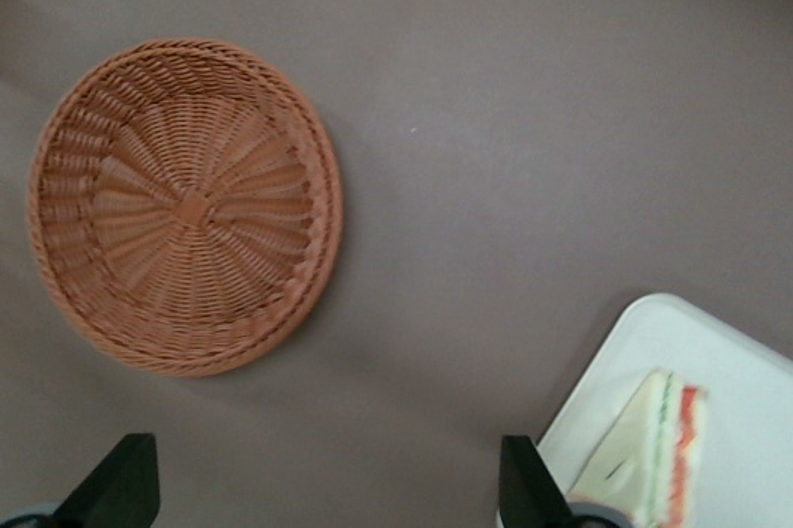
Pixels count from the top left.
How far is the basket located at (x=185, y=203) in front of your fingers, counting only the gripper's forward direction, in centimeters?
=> 39.6
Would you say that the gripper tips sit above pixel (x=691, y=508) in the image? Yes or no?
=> Yes
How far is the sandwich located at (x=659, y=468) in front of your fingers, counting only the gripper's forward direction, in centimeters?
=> 31.4
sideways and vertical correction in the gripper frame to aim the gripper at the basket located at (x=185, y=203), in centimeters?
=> left 16.5; up 3.7
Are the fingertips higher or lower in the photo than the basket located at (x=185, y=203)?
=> Lower
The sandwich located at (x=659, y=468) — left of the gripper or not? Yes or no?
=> No
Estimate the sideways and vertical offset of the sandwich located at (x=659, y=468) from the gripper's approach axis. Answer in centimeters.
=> right 26.0; down 18.8
